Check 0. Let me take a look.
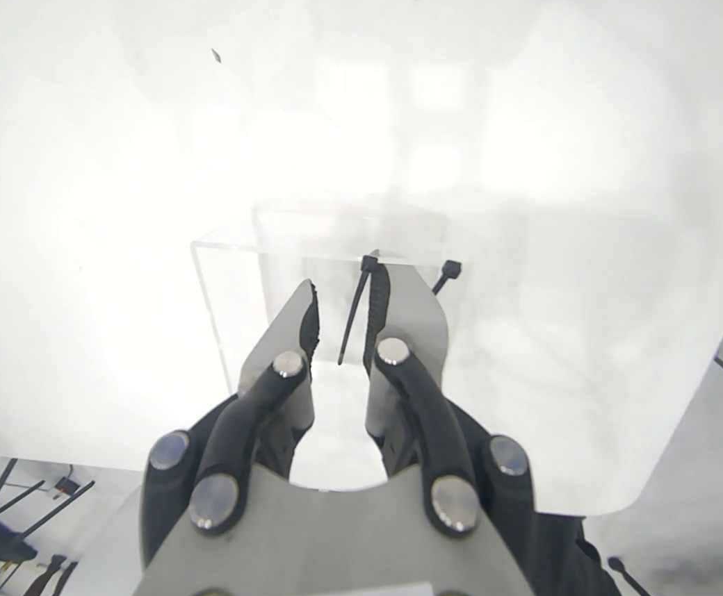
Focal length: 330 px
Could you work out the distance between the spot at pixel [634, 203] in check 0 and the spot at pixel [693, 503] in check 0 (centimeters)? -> Around 220.2 centimetres.
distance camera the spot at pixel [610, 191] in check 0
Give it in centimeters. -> 11.5 centimetres, roughly.
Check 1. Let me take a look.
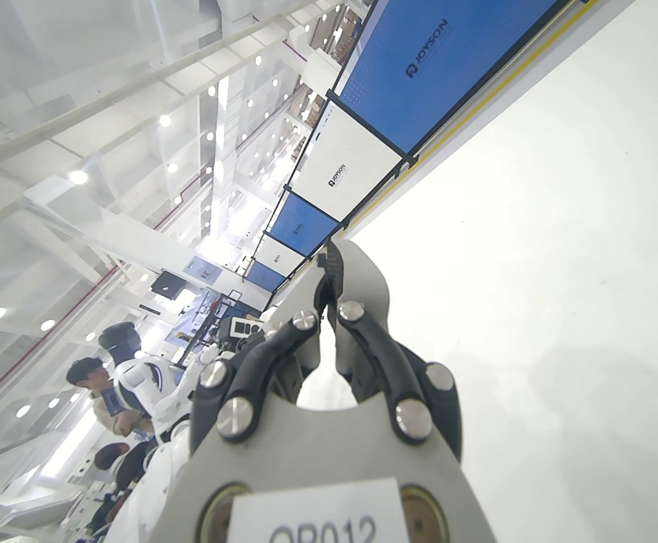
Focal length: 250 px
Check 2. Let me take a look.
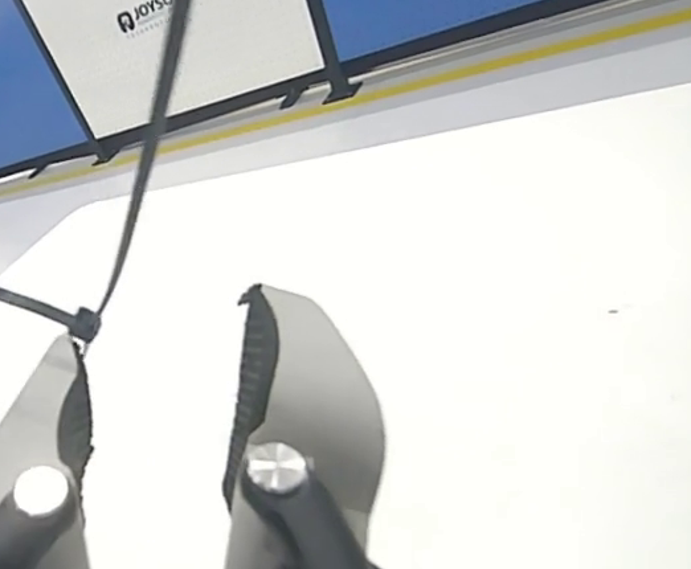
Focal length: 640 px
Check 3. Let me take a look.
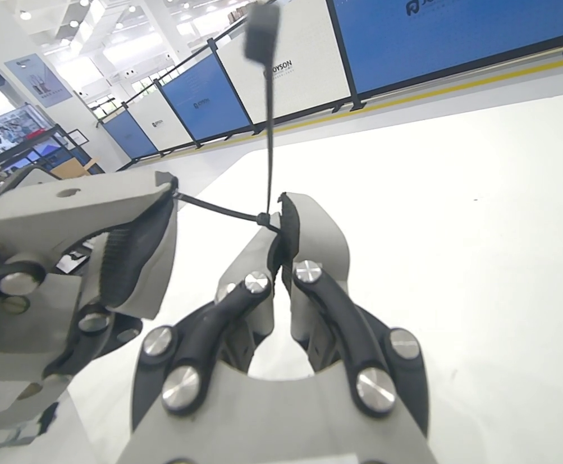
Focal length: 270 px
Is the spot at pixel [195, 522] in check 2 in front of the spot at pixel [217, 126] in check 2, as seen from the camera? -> Yes.
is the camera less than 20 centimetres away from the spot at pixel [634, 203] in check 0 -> Yes.
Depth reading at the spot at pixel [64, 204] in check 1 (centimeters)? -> It's about 440.8 centimetres away.
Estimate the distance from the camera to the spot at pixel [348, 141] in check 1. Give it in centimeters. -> The camera is 242.7 centimetres from the spot at pixel [348, 141] in check 1.
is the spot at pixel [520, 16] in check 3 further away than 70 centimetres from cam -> Yes.
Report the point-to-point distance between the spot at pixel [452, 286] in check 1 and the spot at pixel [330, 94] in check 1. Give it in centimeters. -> 242.7 centimetres
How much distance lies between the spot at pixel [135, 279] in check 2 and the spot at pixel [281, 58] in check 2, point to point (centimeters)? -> Roughly 223.8 centimetres.
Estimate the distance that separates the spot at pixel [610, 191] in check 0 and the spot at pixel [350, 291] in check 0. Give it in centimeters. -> It comes to 10.6 centimetres.
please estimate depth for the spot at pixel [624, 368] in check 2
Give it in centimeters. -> The depth is 27.8 centimetres.
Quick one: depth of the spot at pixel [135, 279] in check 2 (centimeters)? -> Estimated at 46.1 centimetres.
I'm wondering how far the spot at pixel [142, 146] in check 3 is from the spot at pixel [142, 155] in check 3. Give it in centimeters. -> 25.6 centimetres or so.
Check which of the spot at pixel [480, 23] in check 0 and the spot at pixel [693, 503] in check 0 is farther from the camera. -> My answer is the spot at pixel [693, 503] in check 0.
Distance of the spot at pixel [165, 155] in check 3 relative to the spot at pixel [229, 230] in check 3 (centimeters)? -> Roughly 428.5 centimetres in a straight line.
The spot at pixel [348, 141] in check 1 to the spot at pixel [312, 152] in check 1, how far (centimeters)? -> Straight line: 44.1 centimetres.
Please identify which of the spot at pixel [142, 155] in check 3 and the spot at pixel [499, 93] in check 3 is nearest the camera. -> The spot at pixel [499, 93] in check 3 is the nearer one.
